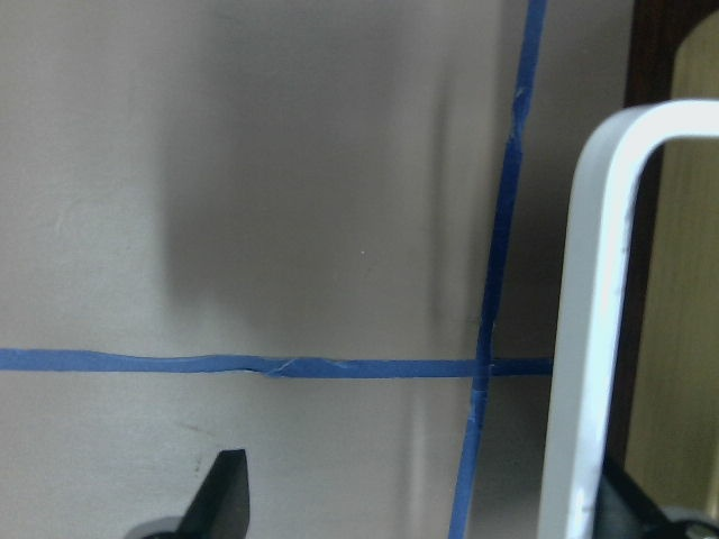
Query: Is pixel [412, 441] at less than 4.7 inches from the camera? Yes or no?
Result: No
Query: What is the true 3D distance from pixel [609, 323] to pixel [674, 518], in inches?
Result: 3 inches
Query: What's the z-distance of pixel [609, 323] from the camera, in inches?
Result: 6 inches
Query: Report the depth value at pixel [197, 164]. (Unit: inches)
Result: 9 inches
Query: Which is at less depth: pixel [689, 335] or pixel [546, 78]?
Result: Pixel [689, 335]
Query: Depth estimate for pixel [674, 518], please. (Unit: inches)
Result: 6 inches
Query: Say how far pixel [689, 335] is from pixel [412, 441]. (Unit: inches)
Result: 6 inches
Query: Let me know the depth of pixel [598, 193]. (Unit: inches)
Result: 6 inches
